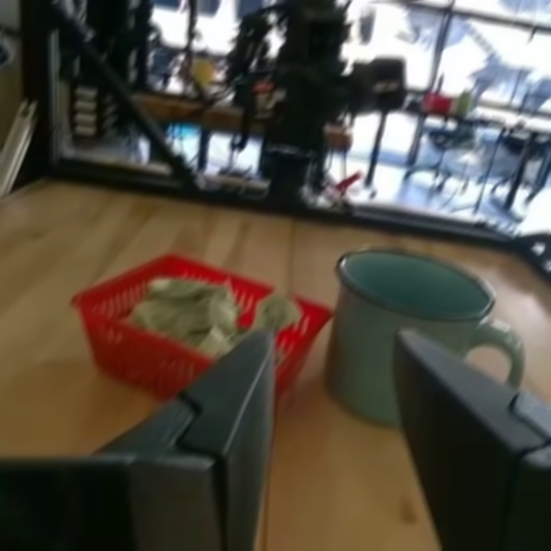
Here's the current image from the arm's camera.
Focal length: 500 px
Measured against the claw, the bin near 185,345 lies left.
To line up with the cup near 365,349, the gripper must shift right.
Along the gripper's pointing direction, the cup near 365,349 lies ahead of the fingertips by 19 cm.
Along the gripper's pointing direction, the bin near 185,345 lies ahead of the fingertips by 18 cm.
